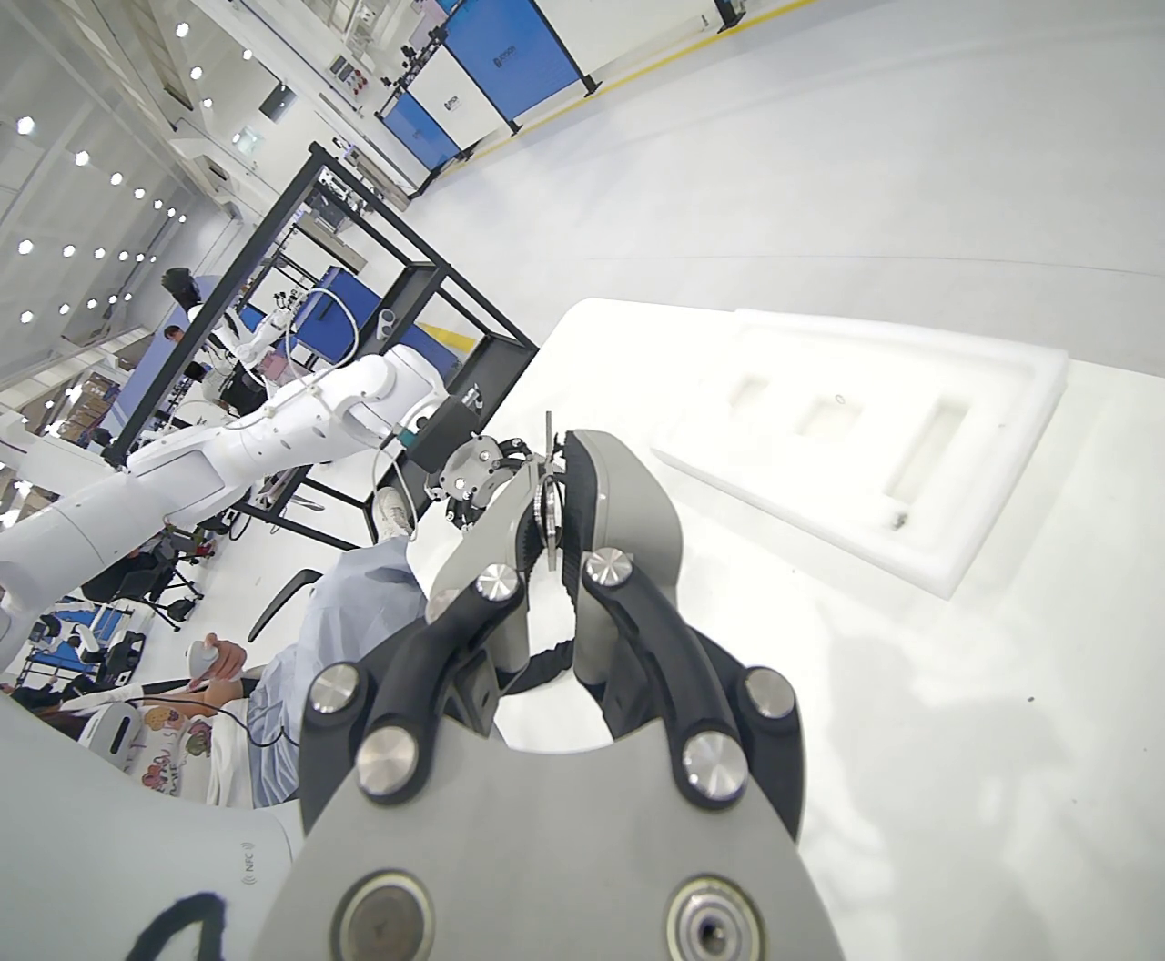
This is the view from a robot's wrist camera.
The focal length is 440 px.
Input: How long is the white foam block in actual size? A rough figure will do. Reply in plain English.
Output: A ruler laid along the white foam block would read about 31 centimeters.
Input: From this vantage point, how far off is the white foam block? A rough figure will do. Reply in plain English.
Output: The white foam block lies at roughly 36 centimeters from the camera.
